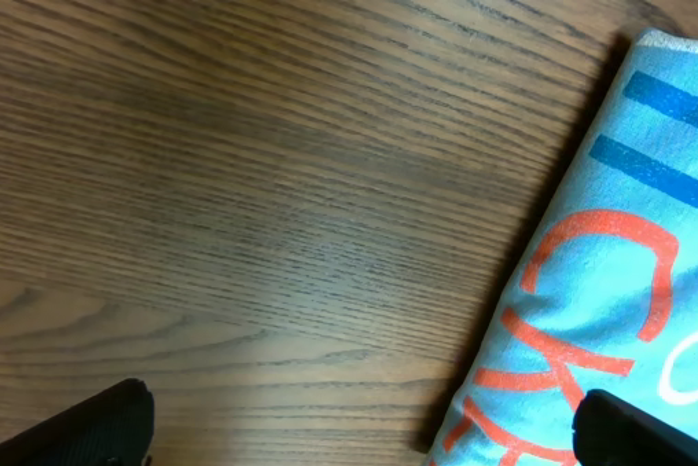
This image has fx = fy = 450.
<question>distance left right from fingers to the fabric at (x=650, y=311)? Roughly is fine. Tell me briefly.</question>
<answer>Maybe 11 centimetres to the right.</answer>
<question>From this vantage point, how far off is the fabric at (x=650, y=311)? Roughly is fine. Tell me briefly.</question>
<answer>It's roughly 17 centimetres from the lens.</answer>
